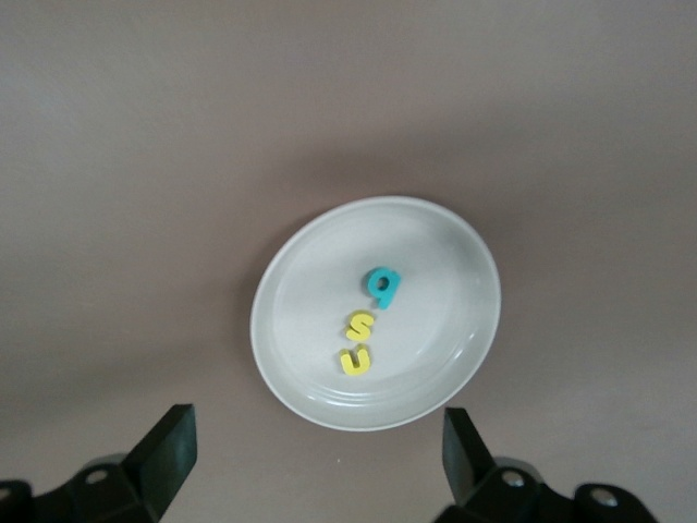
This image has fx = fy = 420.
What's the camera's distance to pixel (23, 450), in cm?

33.3

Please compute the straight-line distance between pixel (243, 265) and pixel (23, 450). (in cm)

23.3

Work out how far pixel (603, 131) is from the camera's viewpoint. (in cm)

33.6

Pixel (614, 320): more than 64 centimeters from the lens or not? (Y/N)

N

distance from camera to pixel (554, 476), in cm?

45.8

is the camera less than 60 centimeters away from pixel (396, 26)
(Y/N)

Y

